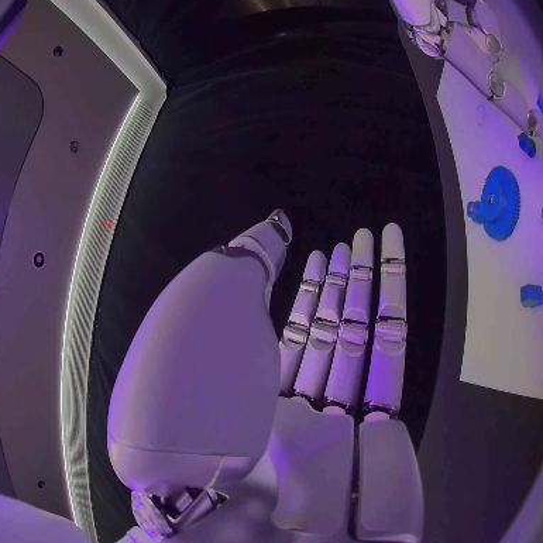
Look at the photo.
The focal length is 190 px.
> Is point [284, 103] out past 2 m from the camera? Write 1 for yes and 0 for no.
0
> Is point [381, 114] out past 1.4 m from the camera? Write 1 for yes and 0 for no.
0
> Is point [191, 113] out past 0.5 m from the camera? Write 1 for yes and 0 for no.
1
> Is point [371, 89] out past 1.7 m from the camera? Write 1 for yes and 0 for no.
0
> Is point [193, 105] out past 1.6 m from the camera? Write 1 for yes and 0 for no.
0
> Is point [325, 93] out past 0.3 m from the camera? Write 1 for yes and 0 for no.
1
